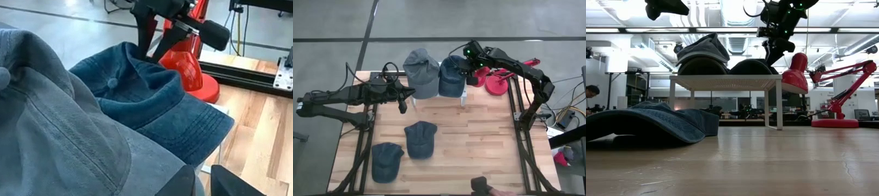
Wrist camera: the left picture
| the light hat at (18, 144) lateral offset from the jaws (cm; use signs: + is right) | -12.5 |
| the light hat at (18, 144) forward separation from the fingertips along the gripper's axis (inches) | 2.7 |
